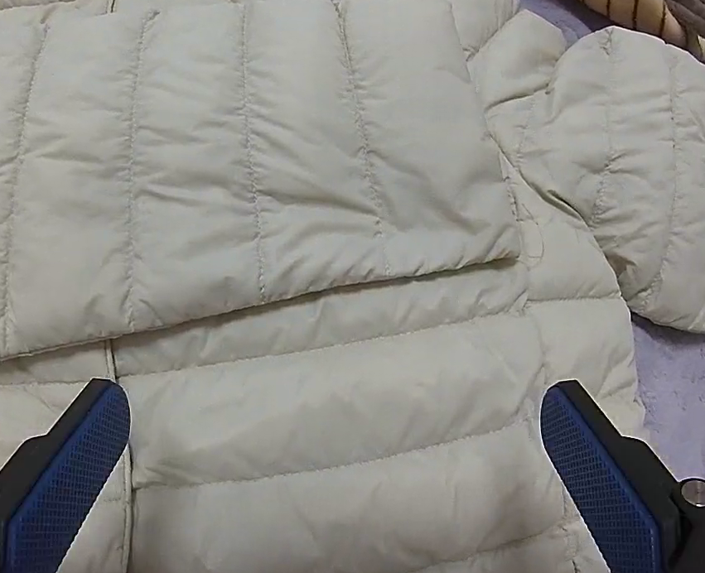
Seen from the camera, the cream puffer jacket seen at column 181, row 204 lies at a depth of 6 inches.
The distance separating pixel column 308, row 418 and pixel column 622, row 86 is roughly 8 inches.
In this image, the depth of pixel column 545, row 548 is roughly 6 inches.
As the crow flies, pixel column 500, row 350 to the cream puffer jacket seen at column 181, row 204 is 5 inches.
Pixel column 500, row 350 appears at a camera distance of 7 inches.
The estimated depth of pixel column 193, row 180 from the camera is 6 inches.
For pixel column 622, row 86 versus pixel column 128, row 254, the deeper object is pixel column 622, row 86.
